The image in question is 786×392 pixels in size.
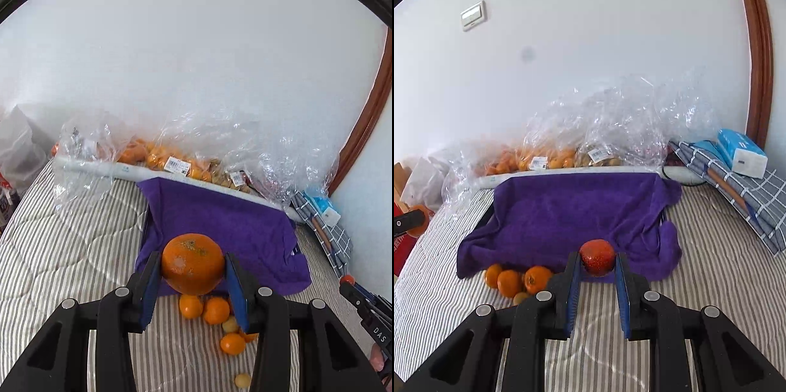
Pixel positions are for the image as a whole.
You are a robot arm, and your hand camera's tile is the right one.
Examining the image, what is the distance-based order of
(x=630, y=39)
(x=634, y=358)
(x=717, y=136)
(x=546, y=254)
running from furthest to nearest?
(x=717, y=136), (x=630, y=39), (x=546, y=254), (x=634, y=358)

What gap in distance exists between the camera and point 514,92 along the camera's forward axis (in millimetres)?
480

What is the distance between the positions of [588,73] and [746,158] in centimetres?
42.1

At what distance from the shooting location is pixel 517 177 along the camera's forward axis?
0.436 metres

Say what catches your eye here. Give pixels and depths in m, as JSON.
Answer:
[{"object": "tissue pack", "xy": [742, 153], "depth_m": 0.308}, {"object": "small red fruit", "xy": [597, 257], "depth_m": 0.114}, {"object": "purple towel", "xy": [568, 214], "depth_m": 0.355}]

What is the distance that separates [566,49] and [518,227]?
17.52 inches

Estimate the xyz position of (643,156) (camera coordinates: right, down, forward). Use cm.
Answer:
(11.0, -8.3, 39.6)

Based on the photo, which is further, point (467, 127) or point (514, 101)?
point (467, 127)

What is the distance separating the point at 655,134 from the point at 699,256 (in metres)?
0.246

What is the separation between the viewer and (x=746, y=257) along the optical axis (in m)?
0.227

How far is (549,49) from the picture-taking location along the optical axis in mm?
407

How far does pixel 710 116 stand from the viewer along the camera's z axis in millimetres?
460

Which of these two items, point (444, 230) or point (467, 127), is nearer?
point (444, 230)

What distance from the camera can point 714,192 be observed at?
354mm

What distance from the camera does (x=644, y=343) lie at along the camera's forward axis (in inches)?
6.85

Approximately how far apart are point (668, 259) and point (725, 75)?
53.0 cm

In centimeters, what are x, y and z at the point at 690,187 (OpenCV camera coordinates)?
(20.9, -2.0, 37.9)

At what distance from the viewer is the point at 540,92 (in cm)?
47.9
